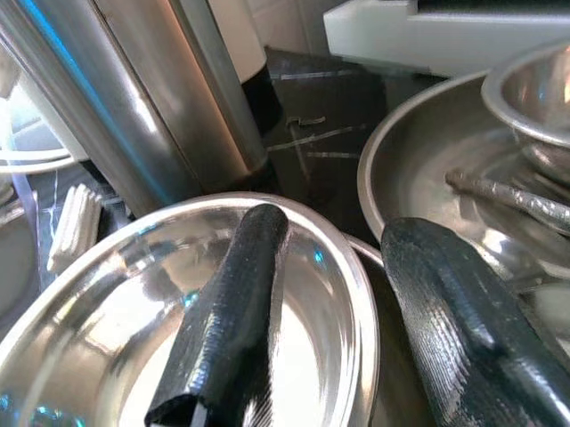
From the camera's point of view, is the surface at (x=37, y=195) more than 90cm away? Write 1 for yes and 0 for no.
0

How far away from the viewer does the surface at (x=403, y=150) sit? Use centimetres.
It's about 20.5cm away.

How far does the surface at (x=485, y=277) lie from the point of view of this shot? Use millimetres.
65mm or so.

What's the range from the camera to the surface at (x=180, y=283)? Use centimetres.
Approximately 17.1cm.

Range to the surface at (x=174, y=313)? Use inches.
It's 6.7in away.

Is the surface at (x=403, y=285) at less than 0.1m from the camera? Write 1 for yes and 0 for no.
1

